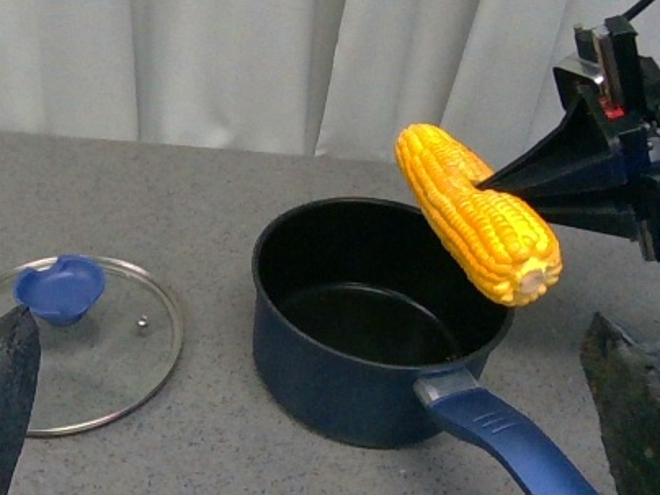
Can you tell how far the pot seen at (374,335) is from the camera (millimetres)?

approx. 487 mm

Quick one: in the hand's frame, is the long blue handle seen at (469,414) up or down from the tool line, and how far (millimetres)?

down by 191 mm

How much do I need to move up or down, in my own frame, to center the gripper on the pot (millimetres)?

down by 257 mm

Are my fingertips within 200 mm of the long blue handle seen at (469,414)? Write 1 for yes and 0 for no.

0

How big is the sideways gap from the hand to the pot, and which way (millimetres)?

right by 87 mm

